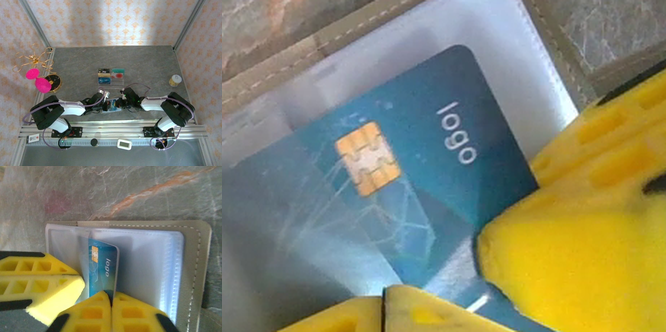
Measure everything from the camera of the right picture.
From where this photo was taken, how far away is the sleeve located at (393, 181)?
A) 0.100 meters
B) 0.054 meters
A) 0.100 meters
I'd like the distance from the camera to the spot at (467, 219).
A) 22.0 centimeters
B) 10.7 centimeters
B) 10.7 centimeters
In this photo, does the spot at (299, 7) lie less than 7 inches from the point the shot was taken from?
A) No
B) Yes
B) Yes
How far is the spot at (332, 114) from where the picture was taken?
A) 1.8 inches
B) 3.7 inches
B) 3.7 inches
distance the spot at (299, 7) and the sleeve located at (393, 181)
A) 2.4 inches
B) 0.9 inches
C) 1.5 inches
C) 1.5 inches
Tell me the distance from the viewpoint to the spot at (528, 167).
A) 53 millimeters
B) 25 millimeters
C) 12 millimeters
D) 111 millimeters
D) 111 millimeters
